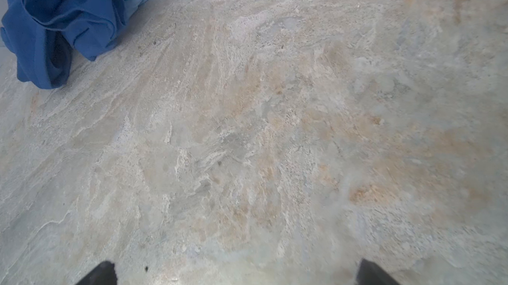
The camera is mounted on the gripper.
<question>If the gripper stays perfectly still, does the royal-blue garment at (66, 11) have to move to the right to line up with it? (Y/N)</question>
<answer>Y</answer>
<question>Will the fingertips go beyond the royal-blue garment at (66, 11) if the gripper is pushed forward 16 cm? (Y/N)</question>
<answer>N</answer>
